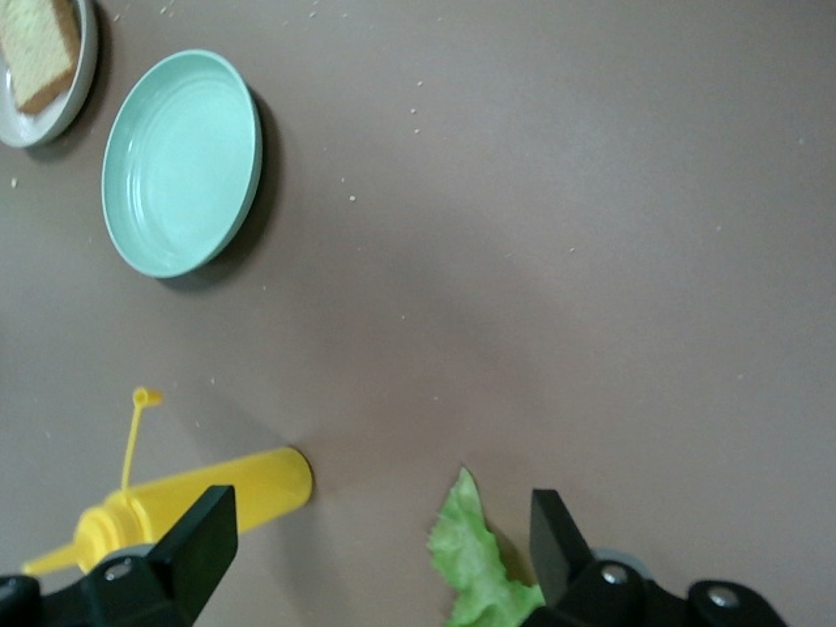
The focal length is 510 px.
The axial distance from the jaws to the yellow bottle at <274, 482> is eighteen centimetres.
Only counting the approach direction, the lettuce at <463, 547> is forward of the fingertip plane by fourteen centimetres.
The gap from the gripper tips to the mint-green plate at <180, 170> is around forty-two centimetres.
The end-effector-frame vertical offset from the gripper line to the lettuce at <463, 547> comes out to eleven centimetres down.
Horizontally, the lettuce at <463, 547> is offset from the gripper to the right.
